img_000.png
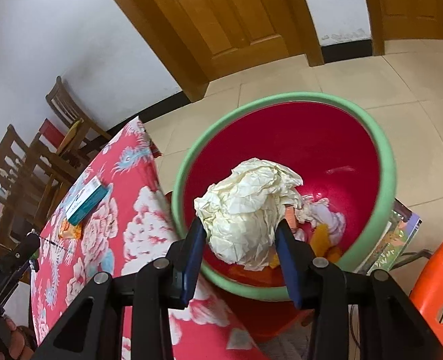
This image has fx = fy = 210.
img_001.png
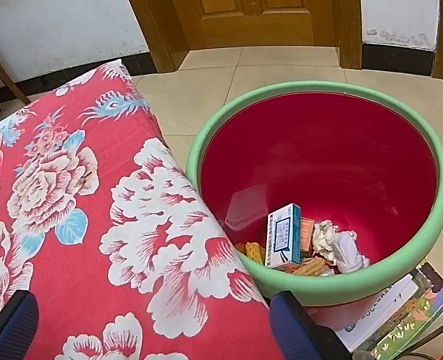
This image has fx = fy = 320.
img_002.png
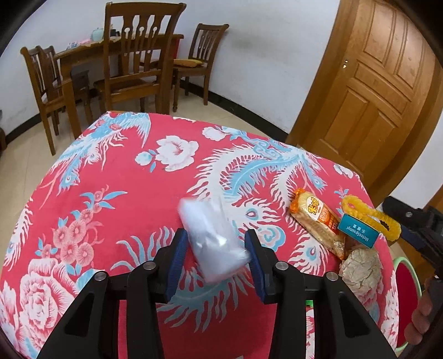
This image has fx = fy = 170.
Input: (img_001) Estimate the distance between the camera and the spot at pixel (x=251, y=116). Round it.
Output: Somewhere near 36 cm.
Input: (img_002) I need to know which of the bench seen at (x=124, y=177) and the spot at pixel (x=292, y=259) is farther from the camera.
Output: The bench seen at (x=124, y=177) is the more distant one.
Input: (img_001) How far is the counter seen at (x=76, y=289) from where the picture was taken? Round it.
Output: About 21 cm from the camera.
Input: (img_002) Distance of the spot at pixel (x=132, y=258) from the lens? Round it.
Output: Somewhere near 12 cm.
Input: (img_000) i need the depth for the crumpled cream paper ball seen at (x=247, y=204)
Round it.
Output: 11 cm from the camera.
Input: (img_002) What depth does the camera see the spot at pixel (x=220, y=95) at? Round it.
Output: Roughly 161 cm.
